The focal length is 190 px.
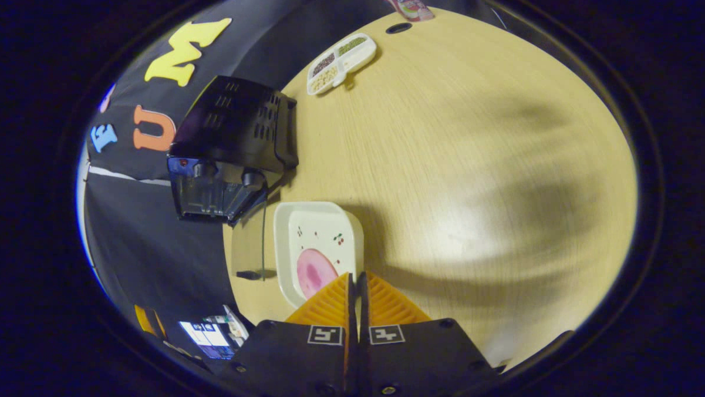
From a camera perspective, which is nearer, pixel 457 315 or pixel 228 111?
pixel 457 315

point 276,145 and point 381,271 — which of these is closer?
point 381,271

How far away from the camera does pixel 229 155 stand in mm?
199

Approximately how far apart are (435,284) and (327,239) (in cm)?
11.9

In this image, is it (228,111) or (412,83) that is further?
(228,111)

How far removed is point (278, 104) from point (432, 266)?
37.6cm

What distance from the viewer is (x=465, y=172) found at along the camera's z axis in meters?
0.127

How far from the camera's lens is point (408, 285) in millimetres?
145

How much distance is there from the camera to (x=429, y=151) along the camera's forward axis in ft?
0.487

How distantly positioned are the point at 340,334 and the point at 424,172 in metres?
0.144

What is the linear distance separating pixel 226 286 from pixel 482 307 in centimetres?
137.4

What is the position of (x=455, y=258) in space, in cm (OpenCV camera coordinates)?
(8.0, 5.2, 12.3)

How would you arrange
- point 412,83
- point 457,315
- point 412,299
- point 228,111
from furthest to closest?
1. point 228,111
2. point 412,83
3. point 412,299
4. point 457,315

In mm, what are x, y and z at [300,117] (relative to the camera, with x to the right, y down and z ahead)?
(-95, -168, 307)

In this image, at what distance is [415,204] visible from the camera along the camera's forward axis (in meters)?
0.154

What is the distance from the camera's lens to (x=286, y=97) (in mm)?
322

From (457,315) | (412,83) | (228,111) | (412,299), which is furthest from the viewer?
(228,111)

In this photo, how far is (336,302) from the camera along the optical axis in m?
0.100

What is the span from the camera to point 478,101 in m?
0.117

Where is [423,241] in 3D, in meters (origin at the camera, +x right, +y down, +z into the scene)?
(0.059, 0.040, 0.144)

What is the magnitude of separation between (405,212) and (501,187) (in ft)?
0.281

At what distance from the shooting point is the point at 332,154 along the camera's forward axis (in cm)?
23.2

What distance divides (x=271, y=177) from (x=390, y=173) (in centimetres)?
18.3
